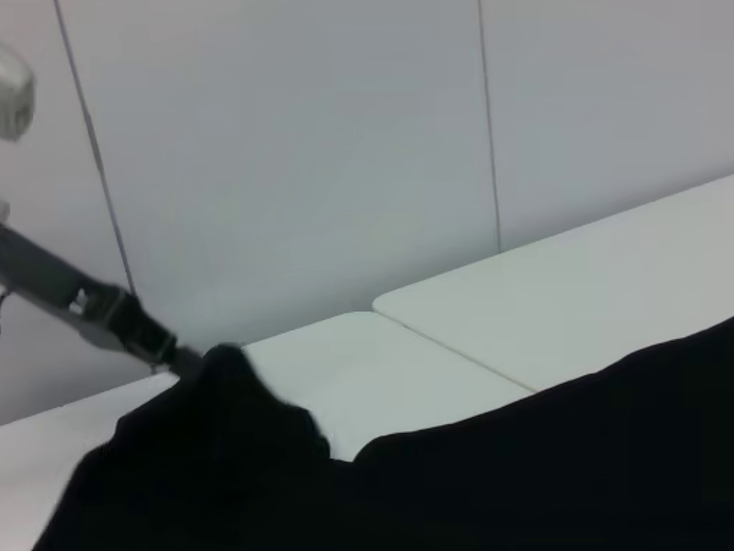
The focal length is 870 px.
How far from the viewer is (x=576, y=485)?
51.4cm

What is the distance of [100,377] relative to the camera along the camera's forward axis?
794 mm

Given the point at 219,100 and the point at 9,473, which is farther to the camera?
the point at 219,100

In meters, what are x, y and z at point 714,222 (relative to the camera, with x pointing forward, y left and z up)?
(0.930, -0.361, 0.054)

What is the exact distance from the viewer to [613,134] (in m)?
0.997

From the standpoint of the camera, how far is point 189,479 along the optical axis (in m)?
0.569

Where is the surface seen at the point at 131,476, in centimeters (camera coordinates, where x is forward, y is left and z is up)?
(58.4, 15.8, -13.6)

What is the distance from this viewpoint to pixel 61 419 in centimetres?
70.8

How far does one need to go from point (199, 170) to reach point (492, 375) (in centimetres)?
32.4

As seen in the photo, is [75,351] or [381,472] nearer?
[381,472]

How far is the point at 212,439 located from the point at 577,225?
0.568m

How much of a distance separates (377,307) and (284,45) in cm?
25.8

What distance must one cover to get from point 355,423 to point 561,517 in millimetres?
183

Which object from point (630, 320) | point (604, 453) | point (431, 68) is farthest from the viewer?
point (431, 68)

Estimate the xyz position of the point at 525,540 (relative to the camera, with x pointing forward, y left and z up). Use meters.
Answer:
(0.471, -0.085, -0.143)

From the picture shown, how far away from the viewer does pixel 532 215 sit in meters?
0.977

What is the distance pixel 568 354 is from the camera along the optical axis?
0.684 meters

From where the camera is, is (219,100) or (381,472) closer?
(381,472)

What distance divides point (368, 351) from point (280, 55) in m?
0.280

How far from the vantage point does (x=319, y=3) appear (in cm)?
79.9

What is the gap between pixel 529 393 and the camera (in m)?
0.637

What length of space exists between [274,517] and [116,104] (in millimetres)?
396

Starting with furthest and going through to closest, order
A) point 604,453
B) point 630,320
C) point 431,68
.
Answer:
1. point 431,68
2. point 630,320
3. point 604,453
